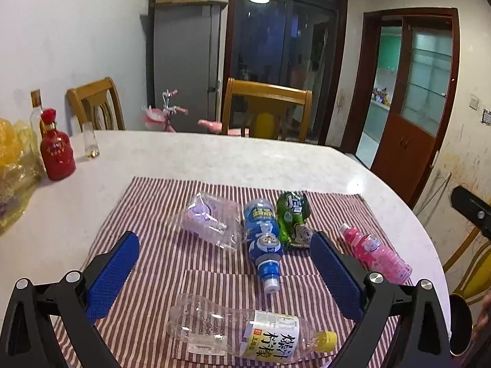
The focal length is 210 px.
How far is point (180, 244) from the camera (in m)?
0.343
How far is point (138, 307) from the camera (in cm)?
23.3
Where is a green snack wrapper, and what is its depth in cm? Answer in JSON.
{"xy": [293, 219], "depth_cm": 35.5}
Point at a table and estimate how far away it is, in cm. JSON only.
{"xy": [225, 154], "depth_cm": 65.6}
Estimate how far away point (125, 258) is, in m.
0.091
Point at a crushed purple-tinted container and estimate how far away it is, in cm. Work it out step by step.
Location: (211, 220)
Endpoints: (185, 207), (241, 230)
Apparent size = √((241 − 185)² + (230 − 207)²) = 61 px
Real size ≈ 10.6 cm
Depth = focal length × real size / apparent size = 210 × 10.6 / 61 = 36.5 cm
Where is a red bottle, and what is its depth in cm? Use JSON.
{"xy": [57, 150], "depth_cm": 43.5}
